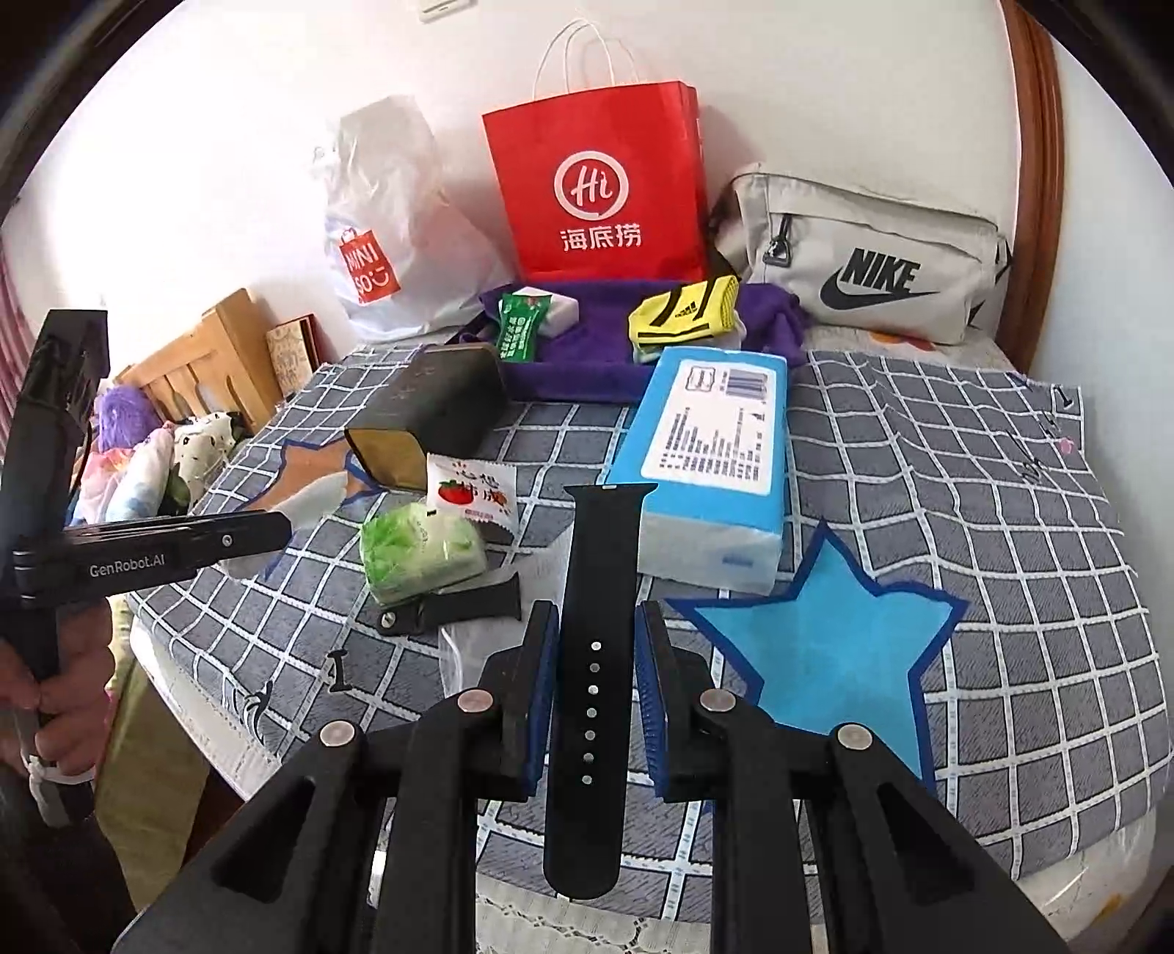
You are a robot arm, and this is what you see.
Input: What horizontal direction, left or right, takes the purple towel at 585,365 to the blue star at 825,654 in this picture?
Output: right
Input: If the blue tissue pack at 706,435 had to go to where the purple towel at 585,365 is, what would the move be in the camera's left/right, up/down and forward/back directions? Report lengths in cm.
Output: left by 6.8 centimeters / up by 7.1 centimeters / forward by 11.1 centimeters
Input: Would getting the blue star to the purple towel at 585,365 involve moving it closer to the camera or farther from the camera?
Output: farther
